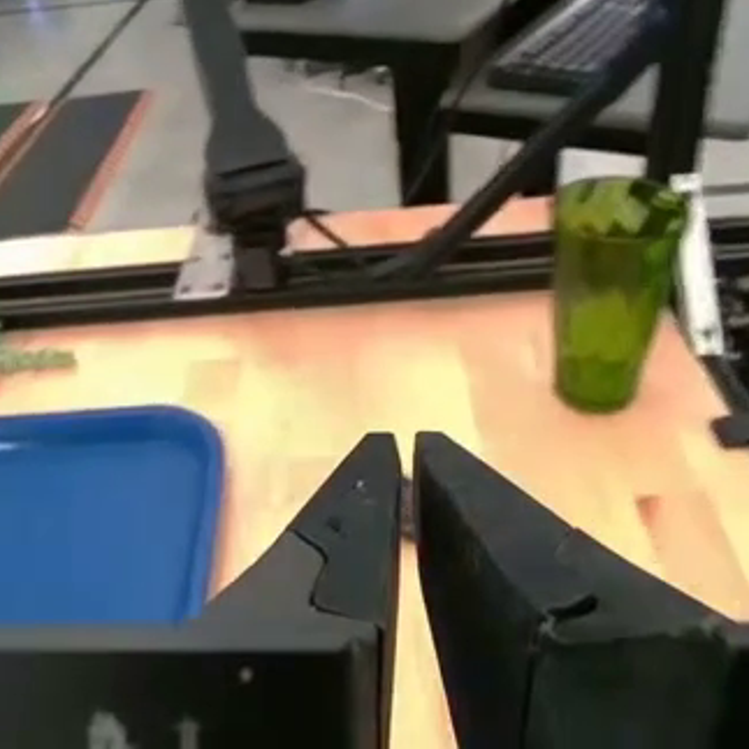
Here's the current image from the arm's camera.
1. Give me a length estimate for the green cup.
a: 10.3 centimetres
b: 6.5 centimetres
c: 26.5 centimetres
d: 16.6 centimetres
d
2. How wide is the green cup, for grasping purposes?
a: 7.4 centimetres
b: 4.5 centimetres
a
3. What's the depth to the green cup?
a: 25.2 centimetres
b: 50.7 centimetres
b
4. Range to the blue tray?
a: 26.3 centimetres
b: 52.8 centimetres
b
